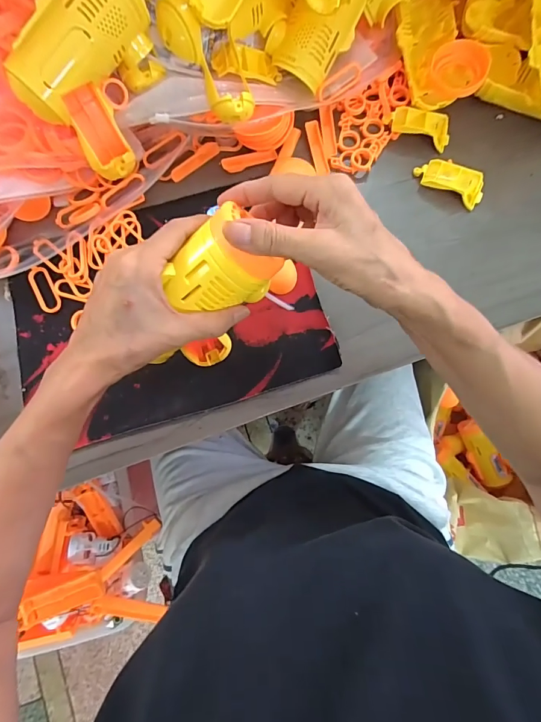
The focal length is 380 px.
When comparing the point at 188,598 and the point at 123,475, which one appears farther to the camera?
the point at 123,475

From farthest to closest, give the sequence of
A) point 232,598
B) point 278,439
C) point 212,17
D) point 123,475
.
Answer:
1. point 278,439
2. point 123,475
3. point 212,17
4. point 232,598

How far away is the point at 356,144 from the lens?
0.42 m

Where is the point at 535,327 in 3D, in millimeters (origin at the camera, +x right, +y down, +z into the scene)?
(426, -54, 608)

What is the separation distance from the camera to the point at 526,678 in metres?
0.17

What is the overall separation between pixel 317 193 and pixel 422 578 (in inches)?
9.43

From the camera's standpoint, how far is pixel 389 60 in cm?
41.3

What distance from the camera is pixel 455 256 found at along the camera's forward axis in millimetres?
402

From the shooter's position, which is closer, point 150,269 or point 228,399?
point 150,269

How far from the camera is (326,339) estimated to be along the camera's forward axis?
1.270 ft

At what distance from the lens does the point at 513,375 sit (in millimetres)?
253

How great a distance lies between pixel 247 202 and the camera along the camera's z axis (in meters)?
0.26

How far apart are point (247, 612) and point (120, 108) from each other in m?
0.44

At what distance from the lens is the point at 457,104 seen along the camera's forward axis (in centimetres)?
42.2

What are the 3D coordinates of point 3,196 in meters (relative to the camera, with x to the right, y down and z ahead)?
(-0.271, -0.167, 0.383)

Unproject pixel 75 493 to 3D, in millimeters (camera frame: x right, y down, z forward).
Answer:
(-279, 189, 538)

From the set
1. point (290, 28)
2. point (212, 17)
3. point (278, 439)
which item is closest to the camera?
point (212, 17)

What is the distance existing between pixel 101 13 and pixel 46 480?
0.37 metres

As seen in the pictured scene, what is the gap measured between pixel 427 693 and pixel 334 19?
0.52 meters

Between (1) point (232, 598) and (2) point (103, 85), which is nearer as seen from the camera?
(1) point (232, 598)

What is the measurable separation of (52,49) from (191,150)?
5.84 inches

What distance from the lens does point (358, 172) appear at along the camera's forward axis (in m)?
0.42

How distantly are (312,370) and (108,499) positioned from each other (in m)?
0.38
